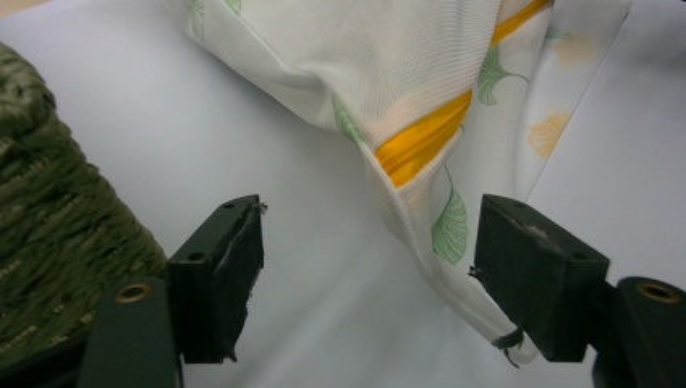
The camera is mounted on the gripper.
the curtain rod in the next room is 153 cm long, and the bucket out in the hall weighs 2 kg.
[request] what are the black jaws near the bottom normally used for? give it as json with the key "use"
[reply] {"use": "gripping and picking up objects"}
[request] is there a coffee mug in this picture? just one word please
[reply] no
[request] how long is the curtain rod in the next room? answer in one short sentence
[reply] the curtain rod is 153 cm long.
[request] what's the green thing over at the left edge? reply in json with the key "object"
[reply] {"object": "woven basket"}
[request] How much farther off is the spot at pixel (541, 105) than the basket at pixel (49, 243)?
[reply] 17.1 cm
